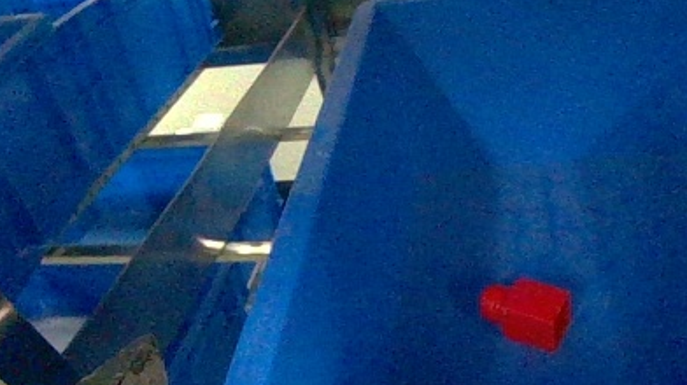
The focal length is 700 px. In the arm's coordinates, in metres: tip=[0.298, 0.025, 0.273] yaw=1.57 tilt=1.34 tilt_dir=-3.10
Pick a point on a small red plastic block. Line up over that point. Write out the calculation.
Small red plastic block: pixel (530, 308)
Where the gripper would land: below the image
Error right in the image ~ 0.027 m
Error up in the image ~ 0.232 m
Image right, in the arm's axes = (cos(yaw), sin(yaw)) = (cos(1.57), sin(1.57)) = (0.001, 1.000)
Image up, in the arm's axes = (-sin(yaw), cos(yaw)) = (-1.000, 0.001)
Move = error right * image right + error up * image up = 0.027 * (0.001, 1.000) + 0.232 * (-1.000, 0.001) = (-0.232, 0.027) m
New position = tip + move = (0.298, 0.025) + (-0.232, 0.027) = (0.066, 0.052) m
Length of the move = sqrt((-0.232)**2 + 0.027**2) = 0.234 m
Lined up before moving (within 0.02 m)? 0.234 >= 0.02, so no
